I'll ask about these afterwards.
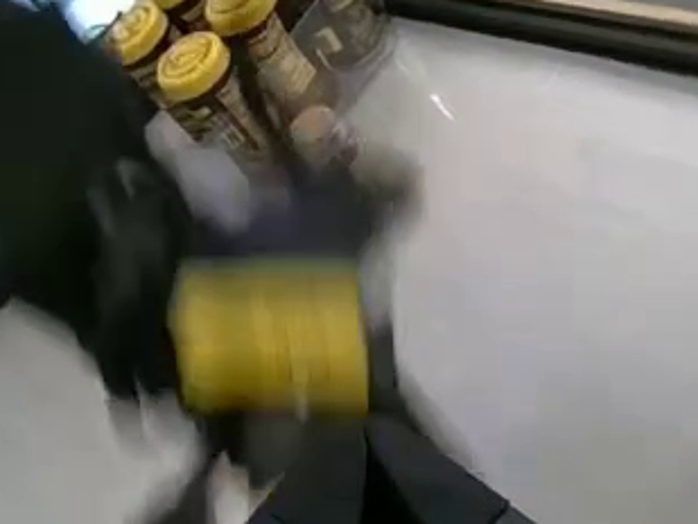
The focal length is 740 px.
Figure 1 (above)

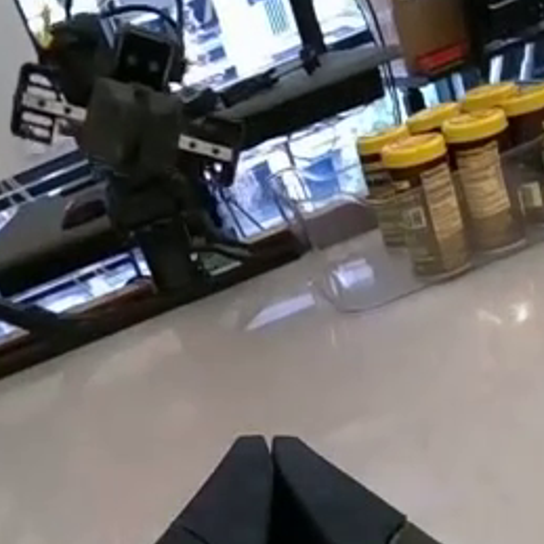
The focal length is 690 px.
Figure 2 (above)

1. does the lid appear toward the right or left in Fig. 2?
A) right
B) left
A)
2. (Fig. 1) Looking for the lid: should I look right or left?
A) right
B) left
B)
